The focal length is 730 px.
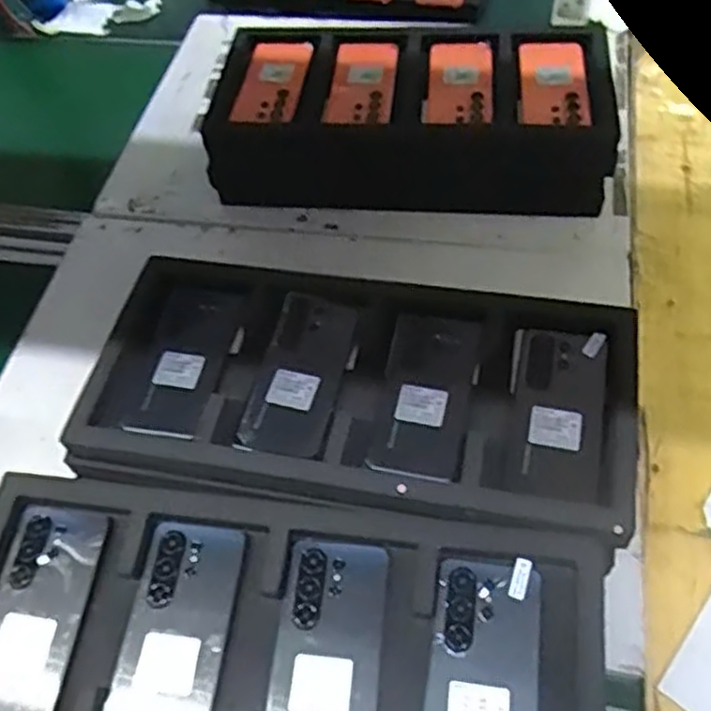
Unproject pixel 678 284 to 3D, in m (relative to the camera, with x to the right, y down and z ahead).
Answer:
(0.376, -0.082, 0.853)

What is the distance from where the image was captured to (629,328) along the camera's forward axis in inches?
26.06

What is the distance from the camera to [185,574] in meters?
0.573

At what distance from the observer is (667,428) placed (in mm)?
743

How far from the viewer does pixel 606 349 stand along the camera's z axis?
2.158 feet

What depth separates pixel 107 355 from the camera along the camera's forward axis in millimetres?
693

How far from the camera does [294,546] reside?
57.1cm

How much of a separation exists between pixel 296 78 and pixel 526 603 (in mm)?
682

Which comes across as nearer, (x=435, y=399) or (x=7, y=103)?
(x=435, y=399)

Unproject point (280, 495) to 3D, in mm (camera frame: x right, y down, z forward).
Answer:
(-61, 114, 597)

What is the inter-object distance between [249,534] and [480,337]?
27.1cm

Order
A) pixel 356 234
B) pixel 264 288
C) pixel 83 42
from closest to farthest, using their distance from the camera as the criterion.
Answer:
pixel 264 288
pixel 356 234
pixel 83 42

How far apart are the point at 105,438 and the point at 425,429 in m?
0.280

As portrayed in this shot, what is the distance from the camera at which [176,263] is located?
2.463 feet

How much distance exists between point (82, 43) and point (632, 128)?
924 millimetres

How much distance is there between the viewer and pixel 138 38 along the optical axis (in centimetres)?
124.7

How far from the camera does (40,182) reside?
1169 millimetres

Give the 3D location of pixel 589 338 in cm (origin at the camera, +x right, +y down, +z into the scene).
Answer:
(21.3, -1.6, 66.6)

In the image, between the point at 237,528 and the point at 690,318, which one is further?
the point at 690,318

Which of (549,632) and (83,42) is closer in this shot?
(549,632)

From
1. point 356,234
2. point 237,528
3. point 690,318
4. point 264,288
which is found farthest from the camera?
point 356,234

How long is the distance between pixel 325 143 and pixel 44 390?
43.4 cm

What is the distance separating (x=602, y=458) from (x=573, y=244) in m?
0.371
